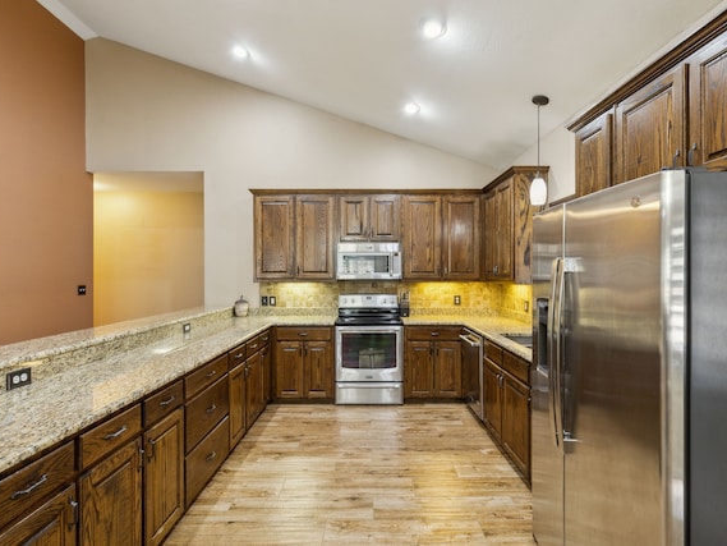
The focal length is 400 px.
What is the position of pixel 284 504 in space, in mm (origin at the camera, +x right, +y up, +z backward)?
(-494, -1445, -2492)

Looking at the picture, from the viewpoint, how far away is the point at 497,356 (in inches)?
124

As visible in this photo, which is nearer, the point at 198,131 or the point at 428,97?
the point at 428,97

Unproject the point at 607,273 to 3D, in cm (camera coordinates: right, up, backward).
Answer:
(88, 0, -142)

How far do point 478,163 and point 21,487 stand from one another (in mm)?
4816

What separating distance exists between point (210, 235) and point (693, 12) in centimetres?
464

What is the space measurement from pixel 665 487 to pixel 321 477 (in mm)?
2164

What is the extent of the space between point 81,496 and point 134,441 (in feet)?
1.13

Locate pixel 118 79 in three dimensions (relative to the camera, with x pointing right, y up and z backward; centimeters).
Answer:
(-293, 231, -480)

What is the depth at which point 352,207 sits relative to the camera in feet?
14.8

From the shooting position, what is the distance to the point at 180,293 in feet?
19.9

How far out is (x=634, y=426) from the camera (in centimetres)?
130

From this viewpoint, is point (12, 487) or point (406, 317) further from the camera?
point (406, 317)

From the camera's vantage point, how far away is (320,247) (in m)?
4.52

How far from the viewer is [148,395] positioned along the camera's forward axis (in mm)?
1931

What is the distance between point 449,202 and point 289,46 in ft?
7.45

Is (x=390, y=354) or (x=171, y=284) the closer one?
(x=390, y=354)

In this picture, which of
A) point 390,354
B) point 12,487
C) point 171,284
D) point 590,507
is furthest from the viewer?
point 171,284

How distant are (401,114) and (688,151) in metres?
3.09

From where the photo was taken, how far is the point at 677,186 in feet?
3.79

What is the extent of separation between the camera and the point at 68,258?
4645mm

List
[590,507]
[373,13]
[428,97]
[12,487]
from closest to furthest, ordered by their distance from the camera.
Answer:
[12,487]
[590,507]
[373,13]
[428,97]

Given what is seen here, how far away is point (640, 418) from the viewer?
1271 mm
